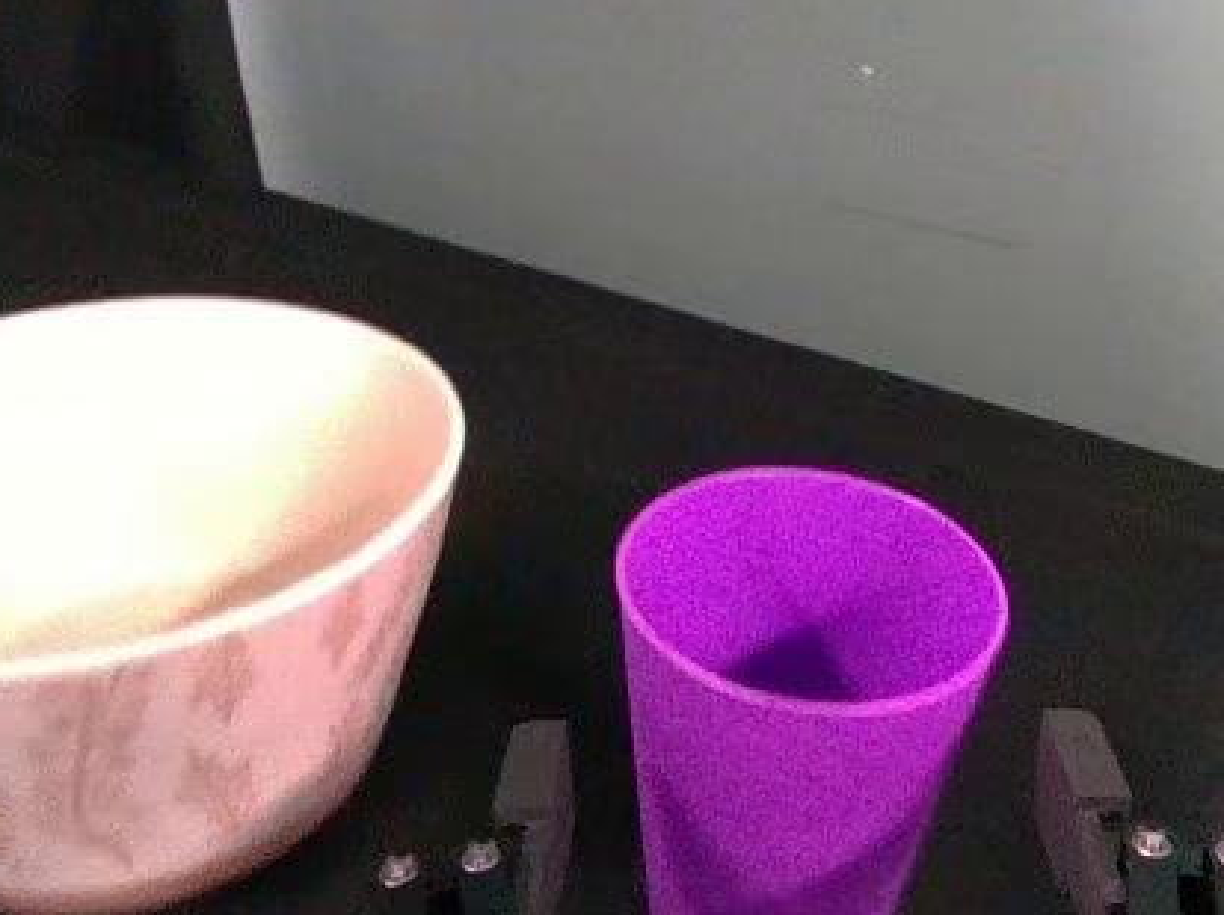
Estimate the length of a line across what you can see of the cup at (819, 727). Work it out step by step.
Real size ≈ 5.4 cm
Edges: (635, 741), (966, 717)
Size in pixels = √((966 - 635)² + (741 - 717)²) = 332 px
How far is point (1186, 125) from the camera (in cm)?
65.3
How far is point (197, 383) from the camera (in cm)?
27.8
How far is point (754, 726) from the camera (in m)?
0.17
